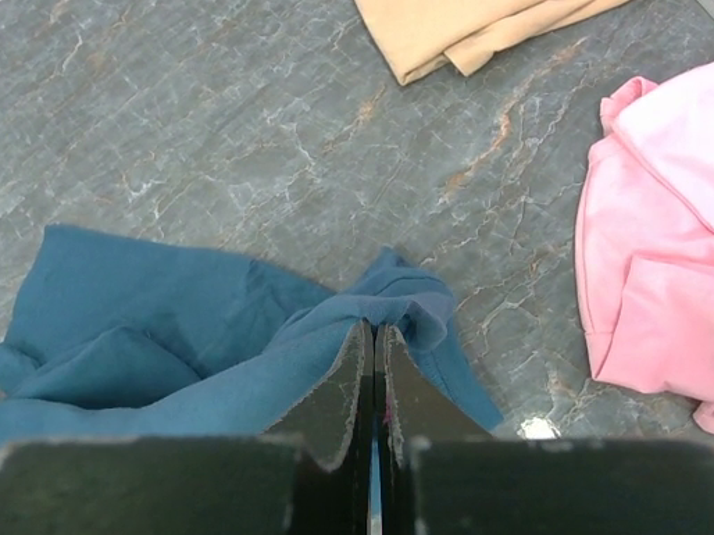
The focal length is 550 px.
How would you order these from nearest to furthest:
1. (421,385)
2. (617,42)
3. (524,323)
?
(421,385) → (524,323) → (617,42)

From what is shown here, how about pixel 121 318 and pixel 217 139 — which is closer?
pixel 121 318

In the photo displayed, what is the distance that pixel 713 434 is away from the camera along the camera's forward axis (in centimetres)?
32.3

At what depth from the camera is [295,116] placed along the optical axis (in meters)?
0.463

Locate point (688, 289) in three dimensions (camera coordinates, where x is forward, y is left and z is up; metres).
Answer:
(0.328, -0.207, -0.014)

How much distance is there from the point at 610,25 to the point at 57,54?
51.5cm

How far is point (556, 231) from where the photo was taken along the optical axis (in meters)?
0.385

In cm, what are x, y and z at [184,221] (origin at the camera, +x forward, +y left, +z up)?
(45.8, 14.3, 3.8)

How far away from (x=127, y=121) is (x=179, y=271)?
0.535 feet

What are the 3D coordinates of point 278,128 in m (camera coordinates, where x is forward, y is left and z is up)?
(0.464, 0.066, 0.118)

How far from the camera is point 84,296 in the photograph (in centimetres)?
45.8

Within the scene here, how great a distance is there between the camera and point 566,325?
0.365m

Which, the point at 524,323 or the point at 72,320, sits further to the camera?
the point at 72,320

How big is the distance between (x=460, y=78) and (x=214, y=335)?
0.283m

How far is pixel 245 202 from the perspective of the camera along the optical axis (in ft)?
1.477

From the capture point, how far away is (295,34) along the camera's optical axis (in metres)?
0.489

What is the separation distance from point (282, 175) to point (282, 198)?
2.0cm

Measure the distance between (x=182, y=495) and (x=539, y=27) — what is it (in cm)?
45.9

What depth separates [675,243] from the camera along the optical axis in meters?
0.342

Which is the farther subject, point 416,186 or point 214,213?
point 214,213

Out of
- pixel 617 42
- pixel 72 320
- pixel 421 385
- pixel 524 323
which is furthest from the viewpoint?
pixel 72 320

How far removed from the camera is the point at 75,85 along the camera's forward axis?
1.737ft

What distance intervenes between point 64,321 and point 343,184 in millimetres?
255
